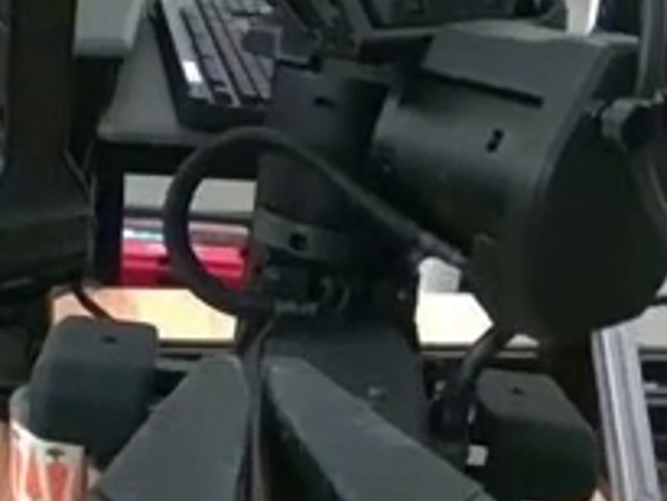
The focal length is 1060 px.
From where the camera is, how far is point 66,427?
13.77 inches

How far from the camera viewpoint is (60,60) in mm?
534

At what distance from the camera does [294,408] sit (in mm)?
92

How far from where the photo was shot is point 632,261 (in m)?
0.287

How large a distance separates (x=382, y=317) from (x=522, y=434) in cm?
6.9

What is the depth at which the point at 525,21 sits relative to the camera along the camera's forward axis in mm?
347

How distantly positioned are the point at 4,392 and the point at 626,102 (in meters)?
0.486

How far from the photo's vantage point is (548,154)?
0.875ft

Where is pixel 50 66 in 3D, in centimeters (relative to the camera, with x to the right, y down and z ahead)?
(-14.8, -9.6, 53.4)

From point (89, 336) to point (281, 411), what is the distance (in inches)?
12.05

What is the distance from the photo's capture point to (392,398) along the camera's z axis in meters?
0.332

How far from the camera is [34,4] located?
1.672 feet

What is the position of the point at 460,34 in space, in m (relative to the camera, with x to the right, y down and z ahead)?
(0.034, -0.061, 0.304)

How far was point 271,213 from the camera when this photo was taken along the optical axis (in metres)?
0.340

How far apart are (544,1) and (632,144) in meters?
0.103

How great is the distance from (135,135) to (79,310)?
0.284m

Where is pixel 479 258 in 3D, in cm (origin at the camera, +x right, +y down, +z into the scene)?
(3.6, 0.2, 28.1)

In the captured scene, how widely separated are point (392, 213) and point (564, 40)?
66 mm
